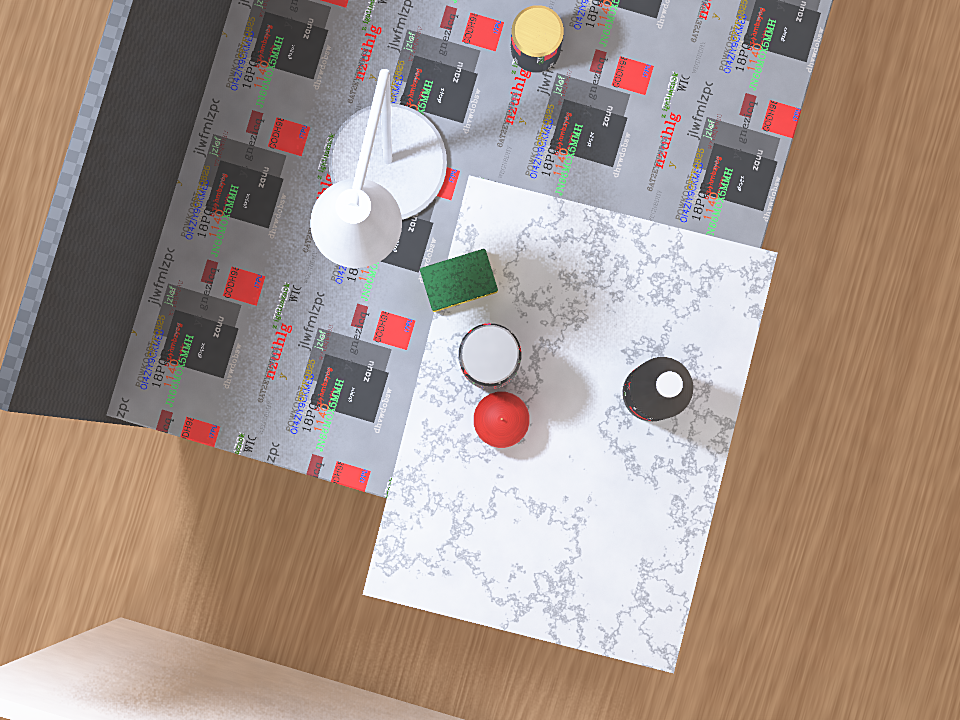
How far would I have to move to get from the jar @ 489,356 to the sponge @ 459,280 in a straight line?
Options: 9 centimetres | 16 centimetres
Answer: 16 centimetres
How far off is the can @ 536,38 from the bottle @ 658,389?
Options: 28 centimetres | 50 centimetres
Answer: 50 centimetres
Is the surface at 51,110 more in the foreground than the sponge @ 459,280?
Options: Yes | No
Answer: No
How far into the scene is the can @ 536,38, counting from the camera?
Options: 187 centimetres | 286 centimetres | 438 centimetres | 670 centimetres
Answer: 286 centimetres
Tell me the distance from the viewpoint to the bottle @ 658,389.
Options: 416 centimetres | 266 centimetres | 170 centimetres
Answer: 266 centimetres
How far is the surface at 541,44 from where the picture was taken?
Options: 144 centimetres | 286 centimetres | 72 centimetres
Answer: 286 centimetres
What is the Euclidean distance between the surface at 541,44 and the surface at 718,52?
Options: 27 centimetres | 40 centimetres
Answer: 27 centimetres
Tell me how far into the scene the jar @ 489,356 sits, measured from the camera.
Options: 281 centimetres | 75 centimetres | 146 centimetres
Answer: 281 centimetres
